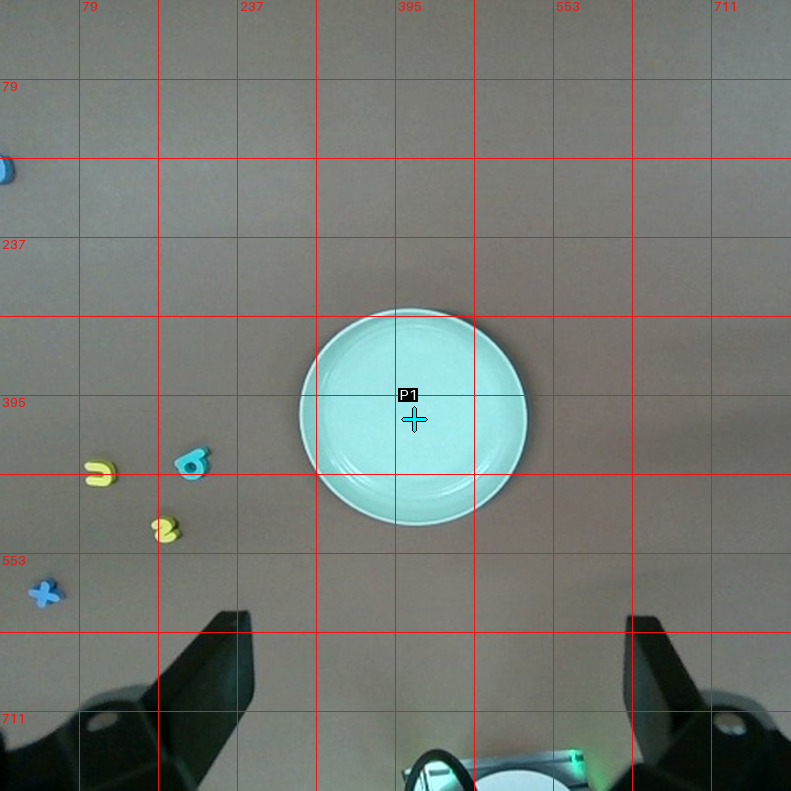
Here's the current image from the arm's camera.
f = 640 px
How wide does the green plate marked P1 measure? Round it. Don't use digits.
Twenty centimetres.
